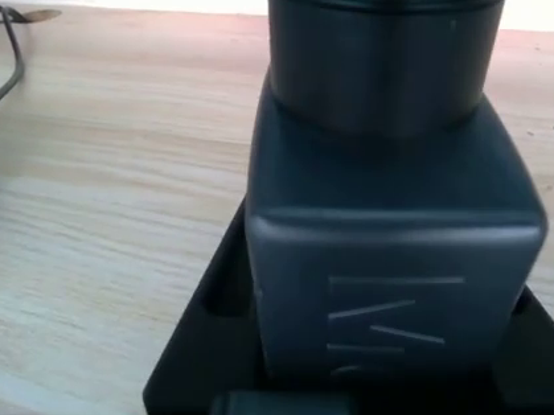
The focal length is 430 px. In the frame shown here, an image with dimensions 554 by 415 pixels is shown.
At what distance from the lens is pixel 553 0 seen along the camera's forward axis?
1.019 ft

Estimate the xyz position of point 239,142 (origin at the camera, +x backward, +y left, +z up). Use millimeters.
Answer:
(-234, 19, 35)

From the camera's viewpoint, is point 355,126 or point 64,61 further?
point 64,61

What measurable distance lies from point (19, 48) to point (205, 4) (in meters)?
0.160

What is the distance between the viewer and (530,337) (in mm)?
71

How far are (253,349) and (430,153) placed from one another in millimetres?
43

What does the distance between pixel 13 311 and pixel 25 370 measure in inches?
1.11

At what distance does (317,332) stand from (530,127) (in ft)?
0.719

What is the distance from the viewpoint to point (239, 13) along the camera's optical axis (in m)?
0.385

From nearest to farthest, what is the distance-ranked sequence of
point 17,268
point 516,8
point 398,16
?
point 398,16
point 17,268
point 516,8

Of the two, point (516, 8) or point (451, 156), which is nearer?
point (451, 156)

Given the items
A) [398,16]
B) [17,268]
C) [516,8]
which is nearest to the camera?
[398,16]

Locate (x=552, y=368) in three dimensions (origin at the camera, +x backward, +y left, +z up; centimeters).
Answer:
(-6.6, -4.5, -2.7)

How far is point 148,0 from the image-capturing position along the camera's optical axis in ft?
1.351

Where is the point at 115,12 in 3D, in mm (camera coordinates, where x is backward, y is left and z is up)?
(-425, 154, 187)

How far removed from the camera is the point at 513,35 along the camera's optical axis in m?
0.318

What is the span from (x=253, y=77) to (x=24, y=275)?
0.589 ft

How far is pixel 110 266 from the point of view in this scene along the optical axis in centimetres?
17.7

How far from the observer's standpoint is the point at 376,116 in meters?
0.060

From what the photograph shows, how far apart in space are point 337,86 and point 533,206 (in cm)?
3.0

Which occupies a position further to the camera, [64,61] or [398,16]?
[64,61]

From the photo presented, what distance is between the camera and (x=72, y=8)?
444 millimetres

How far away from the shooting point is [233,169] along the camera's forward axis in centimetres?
21.6
